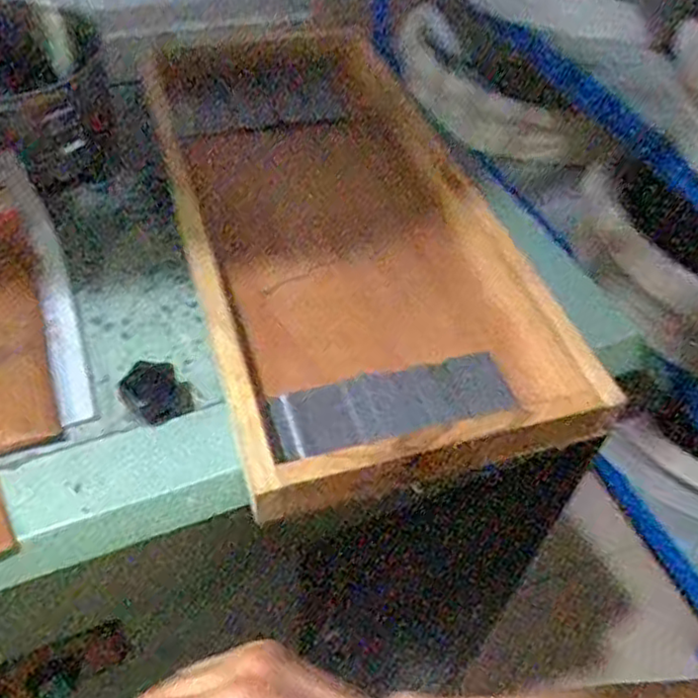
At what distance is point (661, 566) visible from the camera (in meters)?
0.412

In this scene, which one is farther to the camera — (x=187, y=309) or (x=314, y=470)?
(x=187, y=309)

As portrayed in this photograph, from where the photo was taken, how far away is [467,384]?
386 millimetres

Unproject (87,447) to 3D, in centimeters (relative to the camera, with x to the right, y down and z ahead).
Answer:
(-13.3, 5.0, 35.4)

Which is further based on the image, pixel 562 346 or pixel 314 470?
pixel 562 346

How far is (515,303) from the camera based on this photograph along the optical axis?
423 millimetres

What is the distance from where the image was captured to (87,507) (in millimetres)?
333

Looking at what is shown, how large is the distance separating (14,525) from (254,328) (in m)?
0.162

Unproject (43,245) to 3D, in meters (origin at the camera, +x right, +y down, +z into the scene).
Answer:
(-0.185, -0.062, 0.422)

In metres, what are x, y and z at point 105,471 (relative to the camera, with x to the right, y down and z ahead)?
(-0.121, 0.061, 0.347)

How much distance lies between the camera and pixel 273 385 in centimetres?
38.7

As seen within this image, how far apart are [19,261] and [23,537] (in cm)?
17.3

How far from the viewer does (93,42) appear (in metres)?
0.522

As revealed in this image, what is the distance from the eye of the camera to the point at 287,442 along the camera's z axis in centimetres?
35.6

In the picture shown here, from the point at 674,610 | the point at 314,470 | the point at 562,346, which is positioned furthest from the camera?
the point at 674,610

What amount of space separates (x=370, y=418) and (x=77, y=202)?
9.61 inches

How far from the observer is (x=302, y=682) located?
1.170 ft

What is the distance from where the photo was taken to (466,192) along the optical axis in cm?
47.3

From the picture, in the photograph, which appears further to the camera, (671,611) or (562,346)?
(671,611)

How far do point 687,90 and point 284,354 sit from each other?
250 millimetres

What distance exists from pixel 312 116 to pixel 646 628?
43.0 centimetres

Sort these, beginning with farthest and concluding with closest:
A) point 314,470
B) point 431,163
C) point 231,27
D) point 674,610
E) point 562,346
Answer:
point 231,27
point 431,163
point 674,610
point 562,346
point 314,470

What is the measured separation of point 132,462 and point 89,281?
0.438 feet
